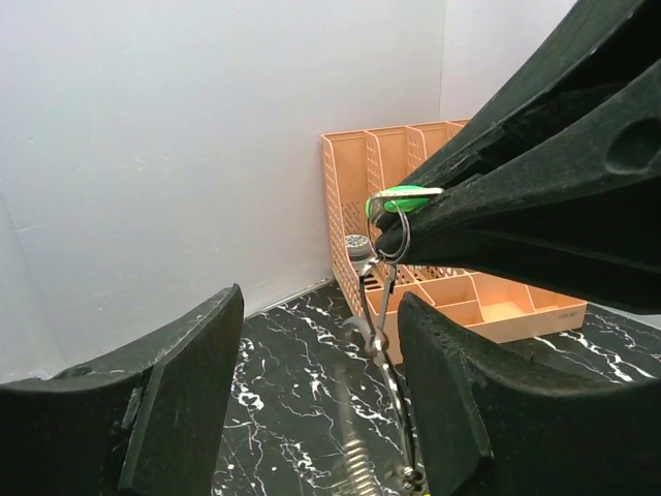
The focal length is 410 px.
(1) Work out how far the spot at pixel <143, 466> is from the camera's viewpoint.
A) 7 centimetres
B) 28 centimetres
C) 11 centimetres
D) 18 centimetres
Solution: A
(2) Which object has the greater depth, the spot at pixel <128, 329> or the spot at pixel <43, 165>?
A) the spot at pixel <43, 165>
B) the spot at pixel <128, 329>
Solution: B
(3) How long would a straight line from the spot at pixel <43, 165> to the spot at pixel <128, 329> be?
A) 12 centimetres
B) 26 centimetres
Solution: B
